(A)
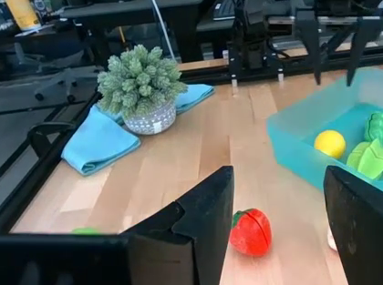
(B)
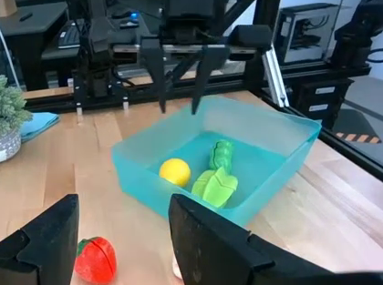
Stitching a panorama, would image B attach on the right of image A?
yes
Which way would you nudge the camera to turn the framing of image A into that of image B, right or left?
right
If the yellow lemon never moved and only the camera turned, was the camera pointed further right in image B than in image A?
yes
